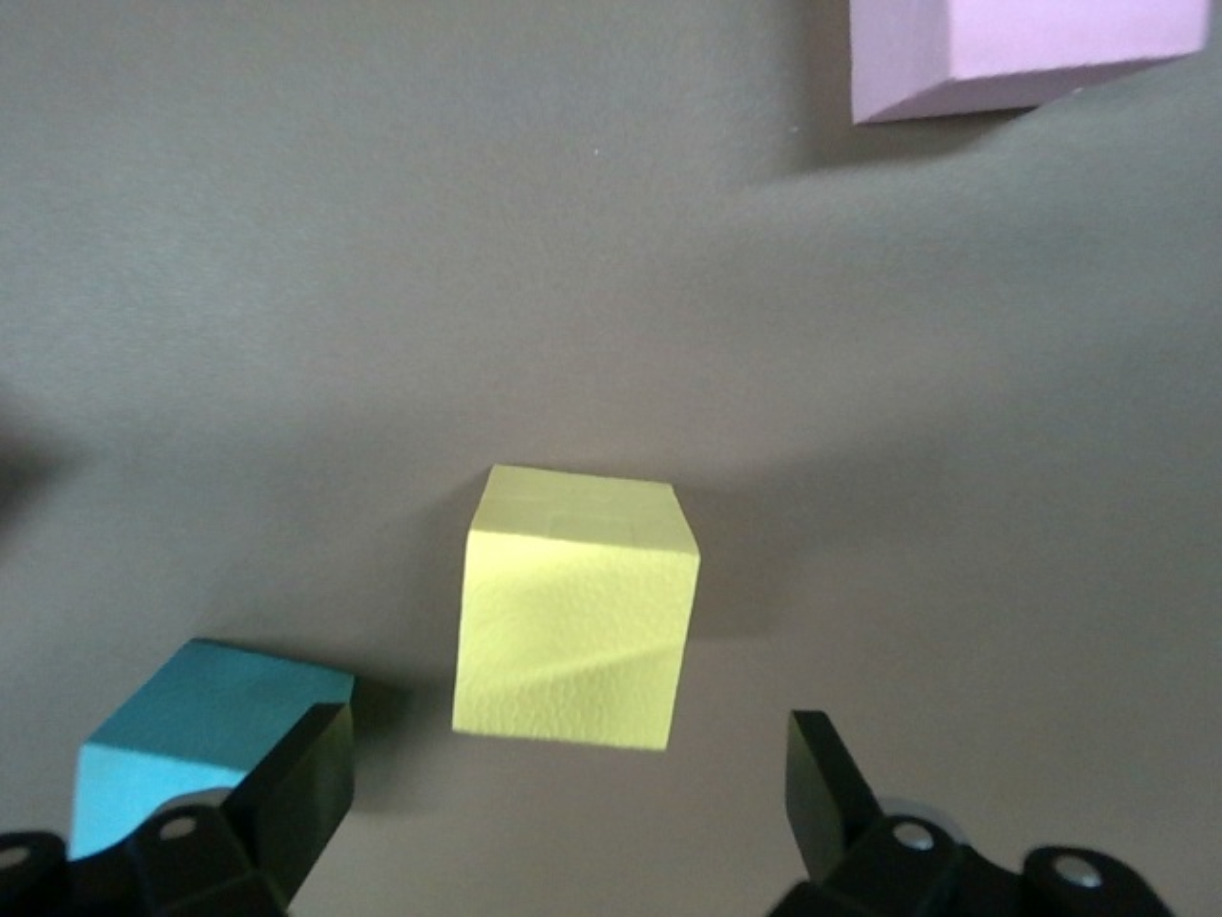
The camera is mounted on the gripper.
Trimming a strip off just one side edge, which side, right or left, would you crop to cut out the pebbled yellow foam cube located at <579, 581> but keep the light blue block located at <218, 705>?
Right.

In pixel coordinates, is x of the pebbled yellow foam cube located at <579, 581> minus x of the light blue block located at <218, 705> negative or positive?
Positive.

